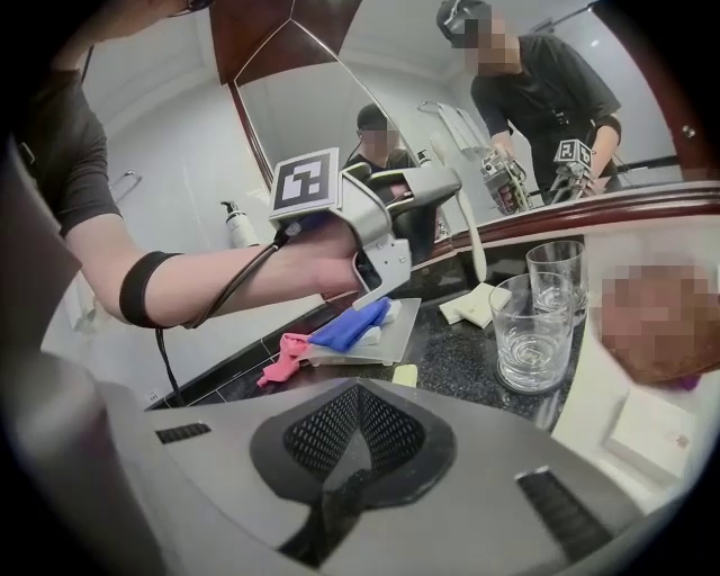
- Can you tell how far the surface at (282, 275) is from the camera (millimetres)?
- Close to 143 millimetres.
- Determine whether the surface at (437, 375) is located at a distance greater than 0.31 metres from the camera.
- no
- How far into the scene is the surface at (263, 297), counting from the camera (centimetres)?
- 14.3 centimetres or so.
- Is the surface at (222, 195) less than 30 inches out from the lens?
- yes
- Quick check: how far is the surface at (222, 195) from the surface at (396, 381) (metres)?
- They're about 0.651 metres apart.
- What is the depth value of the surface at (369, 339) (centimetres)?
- Depth: 27.7 centimetres.
